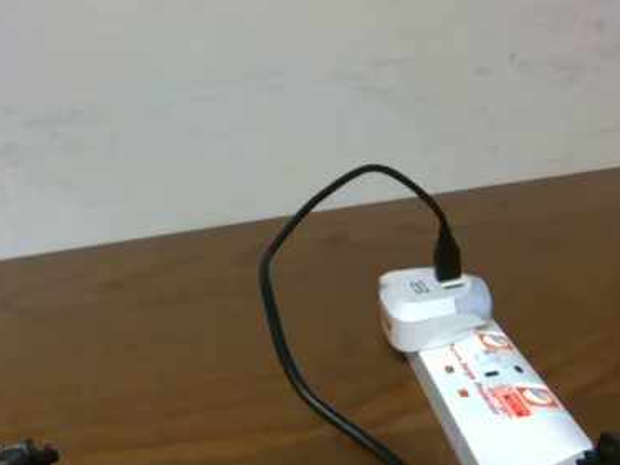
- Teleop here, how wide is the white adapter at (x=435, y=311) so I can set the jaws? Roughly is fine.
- 7 centimeters or so.
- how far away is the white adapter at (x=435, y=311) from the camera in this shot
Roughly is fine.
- The camera is 34 centimeters from the white adapter at (x=435, y=311).
